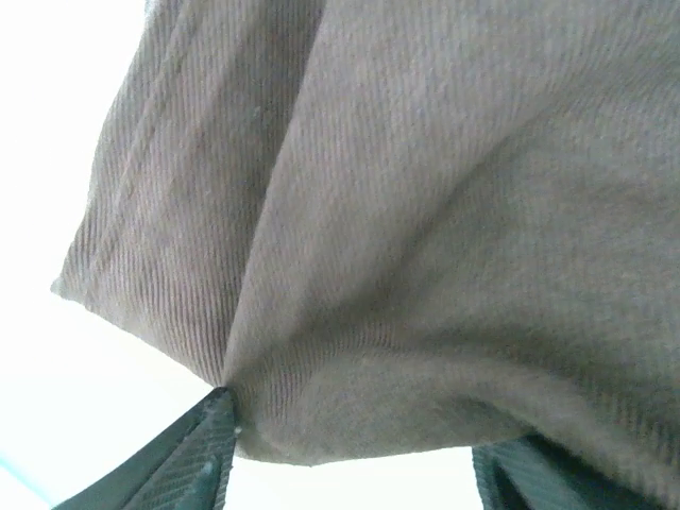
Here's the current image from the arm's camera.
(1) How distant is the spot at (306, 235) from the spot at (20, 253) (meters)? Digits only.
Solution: 0.119
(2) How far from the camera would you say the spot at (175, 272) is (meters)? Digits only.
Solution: 0.105
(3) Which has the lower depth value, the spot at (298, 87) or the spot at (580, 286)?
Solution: spot at (580, 286)
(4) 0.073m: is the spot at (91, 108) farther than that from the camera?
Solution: Yes.
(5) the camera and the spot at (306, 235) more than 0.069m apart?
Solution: Yes.
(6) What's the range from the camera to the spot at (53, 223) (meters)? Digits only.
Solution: 0.138
